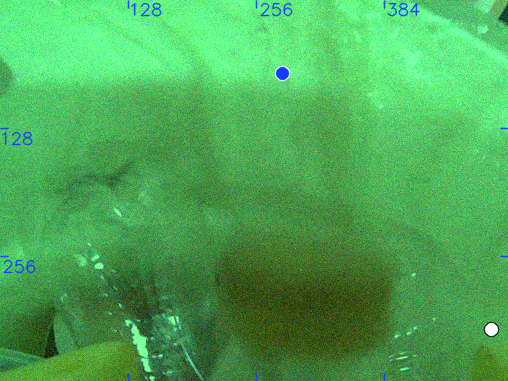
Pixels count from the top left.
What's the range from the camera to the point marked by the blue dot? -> 14.4 cm.
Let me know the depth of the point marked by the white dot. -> 14.6 cm.
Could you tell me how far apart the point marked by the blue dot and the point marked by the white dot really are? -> 10.3 cm.
